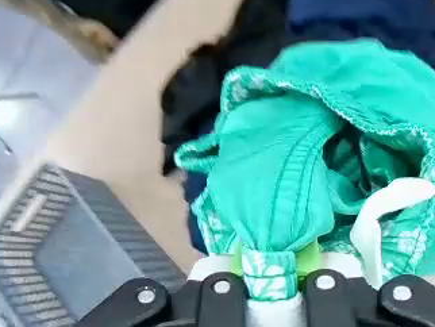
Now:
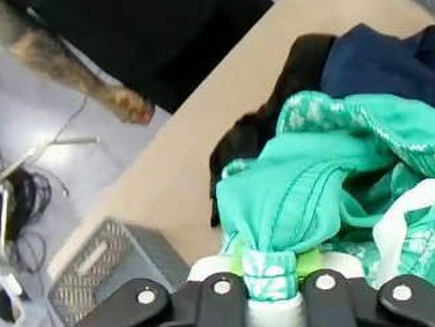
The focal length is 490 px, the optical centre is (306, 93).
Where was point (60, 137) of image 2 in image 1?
[2, 92]
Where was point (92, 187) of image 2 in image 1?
[35, 143]
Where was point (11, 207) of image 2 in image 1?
out of view
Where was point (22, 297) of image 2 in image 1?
out of view
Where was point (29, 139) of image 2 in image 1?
out of view
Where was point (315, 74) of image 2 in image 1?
out of view
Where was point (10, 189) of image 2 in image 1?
out of view
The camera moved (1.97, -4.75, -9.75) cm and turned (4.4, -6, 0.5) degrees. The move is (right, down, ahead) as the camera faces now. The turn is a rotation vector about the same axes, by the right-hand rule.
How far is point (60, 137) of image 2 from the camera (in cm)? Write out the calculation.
Match in image 1: (2, 92)
Lens distortion: too large to triangulate
Estimated depth ≈ 206.5 cm
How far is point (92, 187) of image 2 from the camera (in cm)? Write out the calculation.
Match in image 1: (35, 143)
Lens distortion: too large to triangulate
Estimated depth ≈ 192.6 cm
